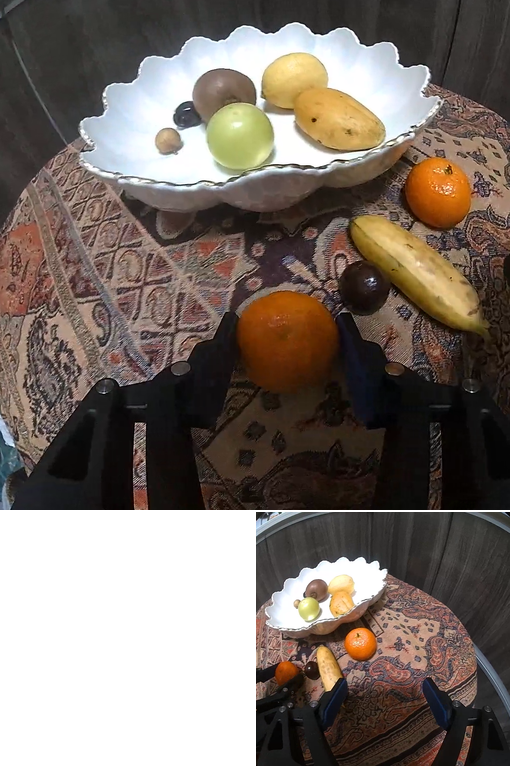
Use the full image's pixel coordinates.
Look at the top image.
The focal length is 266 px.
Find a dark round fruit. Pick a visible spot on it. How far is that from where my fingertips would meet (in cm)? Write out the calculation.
Where the fingertips would meet: at (286, 320), depth ≈ 13.1 cm
Dark round fruit: at (364, 286), depth ≈ 12.4 cm
Ahead = object depth - fingertip depth = 12.4 - 13.1 = -0.7 cm
Right of the fingertips ≈ 3.8 cm
Down from the fingertips ≈ -1.8 cm
Distance = √(ahead² + right² + down²) = √((-0.7)² + 3.8² + (-1.8)²) = 4.3 cm
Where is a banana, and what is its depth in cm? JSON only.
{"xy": [415, 269], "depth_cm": 12.3}
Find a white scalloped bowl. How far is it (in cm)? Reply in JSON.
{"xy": [127, 132], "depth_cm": 18.5}
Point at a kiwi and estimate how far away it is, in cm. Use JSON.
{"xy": [224, 90], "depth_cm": 17.5}
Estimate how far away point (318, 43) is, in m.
0.231
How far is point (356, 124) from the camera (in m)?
0.163
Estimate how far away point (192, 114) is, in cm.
21.0
